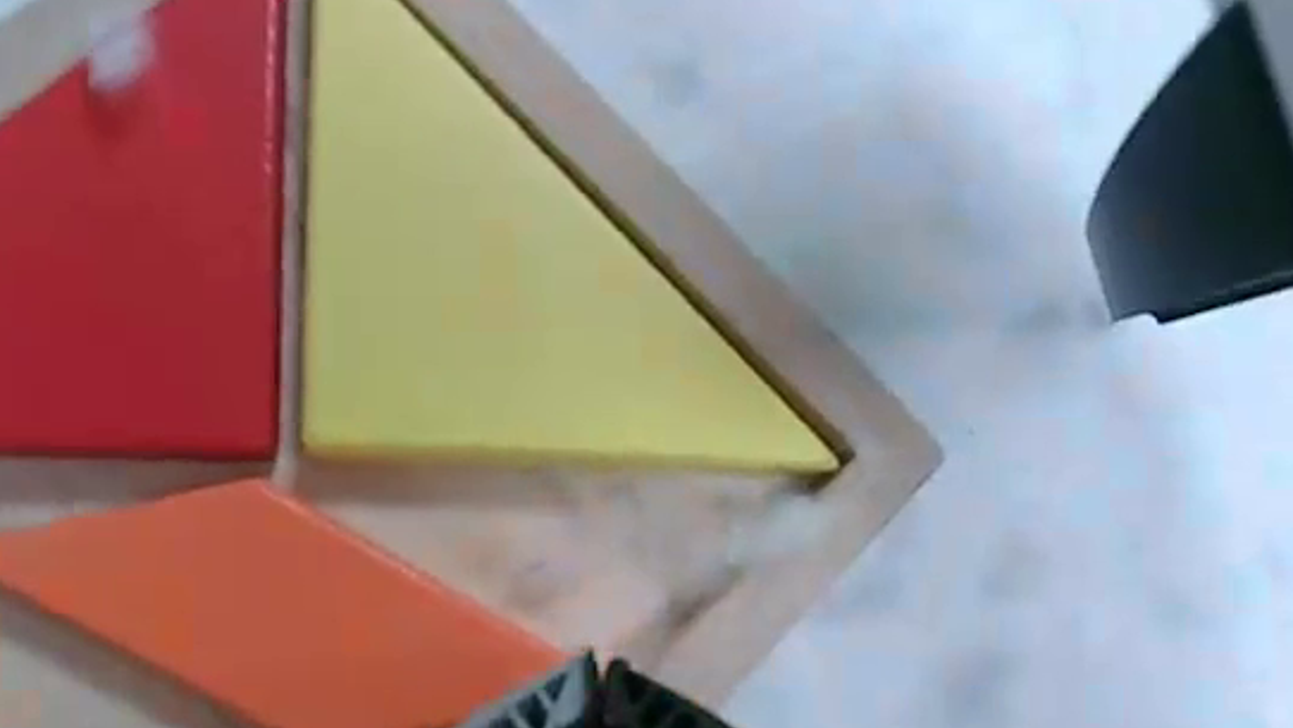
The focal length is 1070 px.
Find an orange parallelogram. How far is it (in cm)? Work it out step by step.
Position in the image: (258, 609)
Edge pixels: (210, 699), (313, 508)
Size in pixels = √((313 − 210)² + (699 − 508)²) = 217 px
True size ≈ 2.5 cm
Depth = focal length × true size / size in pixels = 1070 × 2.5 / 217 = 12.3 cm
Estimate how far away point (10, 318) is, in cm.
12.5
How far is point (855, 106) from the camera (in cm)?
15.8
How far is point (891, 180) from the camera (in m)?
0.157
